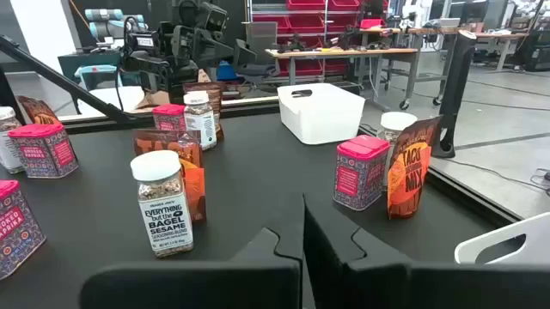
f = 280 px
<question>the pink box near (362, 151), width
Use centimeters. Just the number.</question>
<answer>6.5</answer>
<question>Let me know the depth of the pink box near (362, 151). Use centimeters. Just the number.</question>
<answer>33.9</answer>
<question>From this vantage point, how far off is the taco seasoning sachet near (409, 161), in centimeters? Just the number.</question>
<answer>32.8</answer>
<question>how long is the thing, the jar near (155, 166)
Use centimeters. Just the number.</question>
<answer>11.1</answer>
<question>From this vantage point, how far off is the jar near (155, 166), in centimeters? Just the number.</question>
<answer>26.5</answer>
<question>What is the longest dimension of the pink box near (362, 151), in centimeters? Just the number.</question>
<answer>9.7</answer>
